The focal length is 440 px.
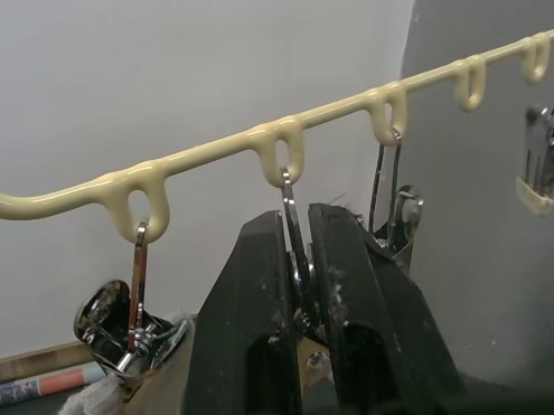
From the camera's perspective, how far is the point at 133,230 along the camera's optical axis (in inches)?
4.83

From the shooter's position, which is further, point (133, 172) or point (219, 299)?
point (133, 172)

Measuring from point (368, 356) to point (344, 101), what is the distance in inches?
3.96

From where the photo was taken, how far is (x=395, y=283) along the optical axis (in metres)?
0.076

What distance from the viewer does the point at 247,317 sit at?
0.069 meters

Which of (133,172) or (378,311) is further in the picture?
(133,172)

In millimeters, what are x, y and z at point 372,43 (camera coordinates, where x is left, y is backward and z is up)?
(-179, -836, 310)

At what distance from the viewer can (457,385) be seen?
0.204ft

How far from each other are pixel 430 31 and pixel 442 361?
0.870 m

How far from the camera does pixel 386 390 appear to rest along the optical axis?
61 millimetres

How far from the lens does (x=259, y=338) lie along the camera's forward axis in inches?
2.57

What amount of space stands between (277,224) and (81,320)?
8.3cm

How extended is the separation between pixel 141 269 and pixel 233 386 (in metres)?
0.096

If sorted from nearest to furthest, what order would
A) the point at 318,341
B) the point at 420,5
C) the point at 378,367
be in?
the point at 378,367, the point at 318,341, the point at 420,5

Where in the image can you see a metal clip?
[291, 226]

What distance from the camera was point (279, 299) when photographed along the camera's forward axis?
0.235 feet

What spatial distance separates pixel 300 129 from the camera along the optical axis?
13.1cm

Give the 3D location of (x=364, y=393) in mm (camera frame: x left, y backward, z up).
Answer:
(-13, -65, -27)
